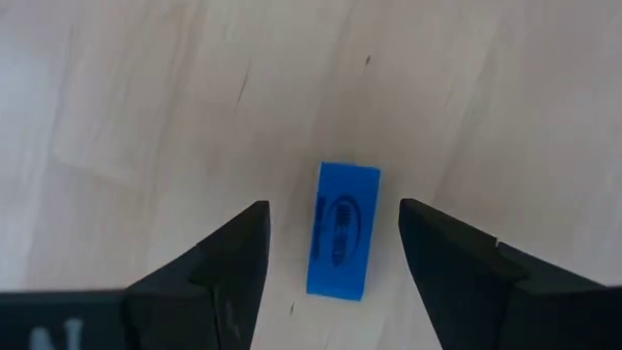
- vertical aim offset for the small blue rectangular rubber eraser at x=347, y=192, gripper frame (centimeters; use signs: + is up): 0.8
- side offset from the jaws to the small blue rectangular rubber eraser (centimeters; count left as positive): -0.3
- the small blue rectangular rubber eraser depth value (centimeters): 10.9
